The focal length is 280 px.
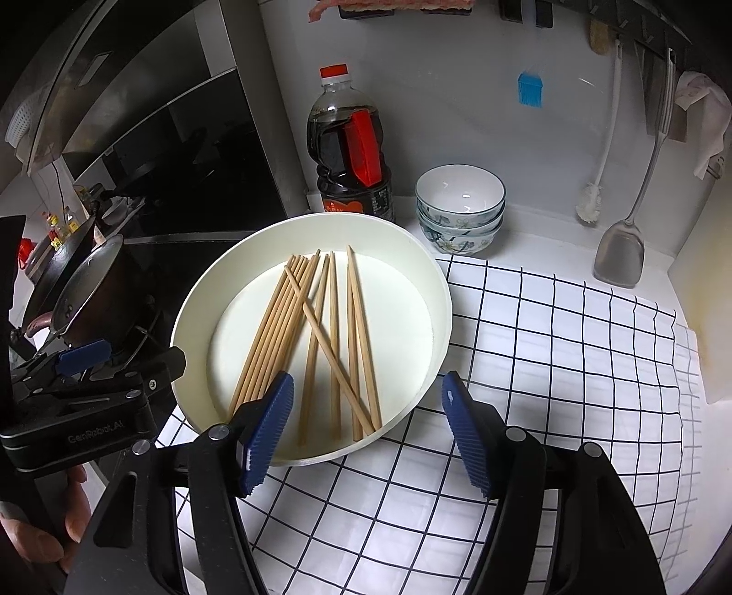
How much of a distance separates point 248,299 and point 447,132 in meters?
0.36

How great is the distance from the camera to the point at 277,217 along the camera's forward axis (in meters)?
0.43

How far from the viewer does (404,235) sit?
0.29 meters

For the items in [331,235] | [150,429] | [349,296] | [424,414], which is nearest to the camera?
[150,429]

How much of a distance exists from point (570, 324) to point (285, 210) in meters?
0.44

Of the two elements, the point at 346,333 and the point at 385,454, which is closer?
the point at 385,454

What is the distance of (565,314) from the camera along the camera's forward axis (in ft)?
0.95

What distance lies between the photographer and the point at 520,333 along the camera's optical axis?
0.959 feet

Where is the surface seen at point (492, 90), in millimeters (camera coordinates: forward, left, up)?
(251, -160, 285)

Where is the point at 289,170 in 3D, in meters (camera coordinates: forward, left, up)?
(0.404, 0.127, 0.230)

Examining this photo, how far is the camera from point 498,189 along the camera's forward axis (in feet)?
0.99

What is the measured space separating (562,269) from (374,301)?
289 mm

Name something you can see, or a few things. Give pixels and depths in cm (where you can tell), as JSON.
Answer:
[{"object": "white cloth", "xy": [548, 343], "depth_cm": 27.8}, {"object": "chopsticks", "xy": [293, 330], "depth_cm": 30.2}, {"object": "flat steel spatula", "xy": [619, 254]}]

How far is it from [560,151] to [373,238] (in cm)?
30.2

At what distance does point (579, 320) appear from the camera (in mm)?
282

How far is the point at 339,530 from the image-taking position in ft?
0.64

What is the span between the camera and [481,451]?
74 millimetres

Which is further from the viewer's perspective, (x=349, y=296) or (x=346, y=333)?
(x=349, y=296)
